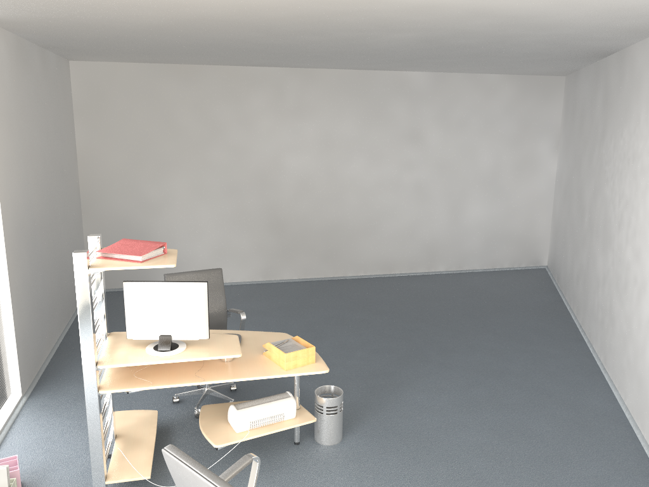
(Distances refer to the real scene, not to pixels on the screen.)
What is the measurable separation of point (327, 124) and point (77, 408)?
4.92 meters

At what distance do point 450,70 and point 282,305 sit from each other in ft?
12.9

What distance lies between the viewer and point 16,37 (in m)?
4.88

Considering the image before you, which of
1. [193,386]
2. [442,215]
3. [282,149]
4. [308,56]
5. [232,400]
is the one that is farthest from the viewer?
[442,215]

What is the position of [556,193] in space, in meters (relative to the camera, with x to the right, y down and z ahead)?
(3.59, -0.77, 8.71)

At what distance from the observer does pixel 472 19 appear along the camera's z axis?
3.93 metres

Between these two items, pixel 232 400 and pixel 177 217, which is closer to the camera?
pixel 232 400

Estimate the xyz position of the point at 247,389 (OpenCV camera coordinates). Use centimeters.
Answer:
(-67, 127, 490)

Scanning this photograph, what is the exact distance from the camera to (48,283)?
560 centimetres

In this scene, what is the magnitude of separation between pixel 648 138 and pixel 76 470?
4903mm

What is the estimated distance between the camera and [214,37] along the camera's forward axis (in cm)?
491

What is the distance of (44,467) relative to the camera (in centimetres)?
378

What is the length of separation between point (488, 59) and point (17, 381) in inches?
224

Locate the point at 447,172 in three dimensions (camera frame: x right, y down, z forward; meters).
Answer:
(1.84, -1.07, 8.42)

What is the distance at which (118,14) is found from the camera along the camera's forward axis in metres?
3.88

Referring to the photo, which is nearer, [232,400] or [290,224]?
[232,400]

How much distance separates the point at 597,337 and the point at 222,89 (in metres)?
5.38

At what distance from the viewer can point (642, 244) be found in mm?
4468

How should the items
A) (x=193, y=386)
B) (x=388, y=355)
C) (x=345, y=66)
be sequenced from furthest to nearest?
(x=345, y=66)
(x=388, y=355)
(x=193, y=386)

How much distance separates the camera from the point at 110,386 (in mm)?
3348

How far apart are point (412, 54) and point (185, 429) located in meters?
4.29

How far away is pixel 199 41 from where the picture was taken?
16.9ft

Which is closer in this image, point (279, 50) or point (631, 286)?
point (631, 286)
